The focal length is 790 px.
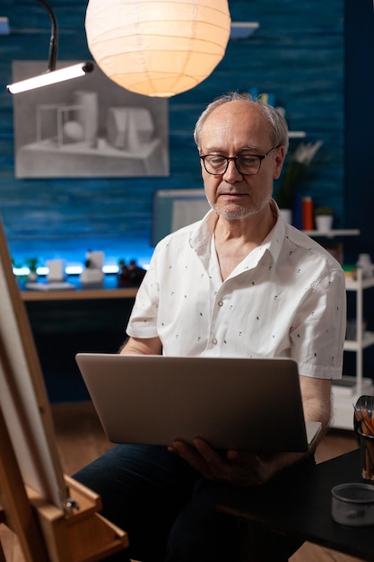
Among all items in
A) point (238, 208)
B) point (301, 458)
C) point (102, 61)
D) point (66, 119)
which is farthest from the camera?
point (66, 119)

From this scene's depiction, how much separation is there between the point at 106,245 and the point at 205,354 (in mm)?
2956

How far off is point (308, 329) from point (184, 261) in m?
0.42

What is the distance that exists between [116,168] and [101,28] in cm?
231

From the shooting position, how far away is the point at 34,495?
103 centimetres

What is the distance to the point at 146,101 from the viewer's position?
187 inches

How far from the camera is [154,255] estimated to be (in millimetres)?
2158

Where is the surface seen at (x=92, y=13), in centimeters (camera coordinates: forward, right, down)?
(246, -29, -83)

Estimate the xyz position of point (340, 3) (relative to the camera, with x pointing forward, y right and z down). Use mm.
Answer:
(4793, 932, -1686)

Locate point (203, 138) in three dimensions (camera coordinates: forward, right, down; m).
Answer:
(2.01, 0.04, -0.36)

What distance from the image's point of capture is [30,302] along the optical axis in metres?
4.73

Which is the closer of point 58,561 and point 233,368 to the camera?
point 58,561

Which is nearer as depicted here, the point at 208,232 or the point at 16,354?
the point at 16,354

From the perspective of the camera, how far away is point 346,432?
4.20 m

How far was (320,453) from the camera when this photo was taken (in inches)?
150

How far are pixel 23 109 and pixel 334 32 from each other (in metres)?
1.93

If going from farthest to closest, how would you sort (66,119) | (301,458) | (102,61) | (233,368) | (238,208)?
(66,119)
(102,61)
(238,208)
(301,458)
(233,368)

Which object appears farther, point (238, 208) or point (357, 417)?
point (238, 208)

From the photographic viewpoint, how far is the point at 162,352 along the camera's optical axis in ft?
6.95

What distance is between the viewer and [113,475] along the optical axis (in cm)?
176

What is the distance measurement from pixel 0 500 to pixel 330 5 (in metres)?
4.31

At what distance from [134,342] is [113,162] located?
2789mm

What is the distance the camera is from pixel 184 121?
189 inches
